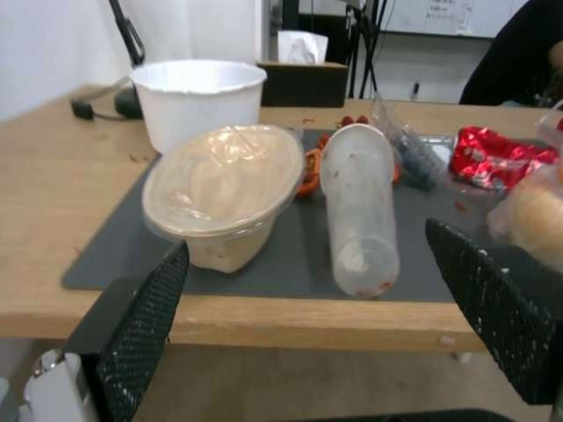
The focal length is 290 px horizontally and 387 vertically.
Operator: how wide would u say the frosted plastic cup is
[millimetres]
Robot: 63 mm
Operator: Find the distance between the frosted plastic cup and the camera. [millimetres]
Robot: 252 mm
Operator: Figure out whether the oval lidded container or the white bowl is nearer the camera.
Robot: the oval lidded container
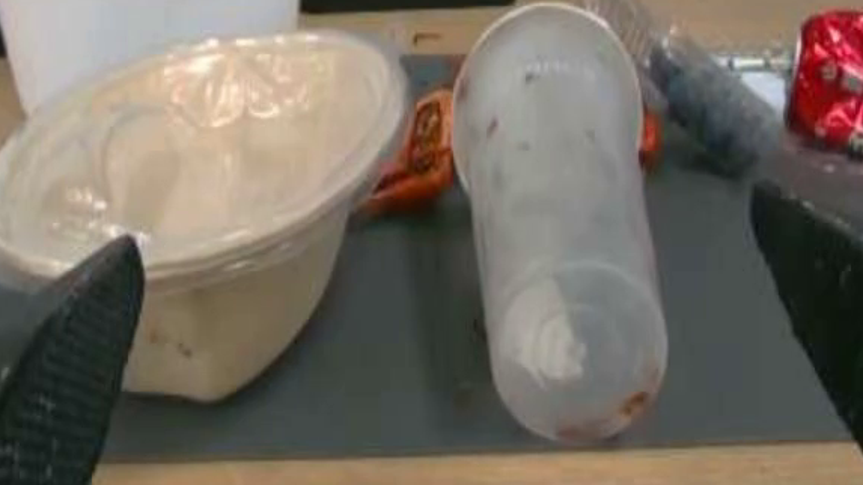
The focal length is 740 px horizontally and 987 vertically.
Operator: how wide would u say the cup is
[millimetres]
Robot: 61 mm
Operator: Find the distance between the cup and the camera. [millimetres]
Robot: 237 mm
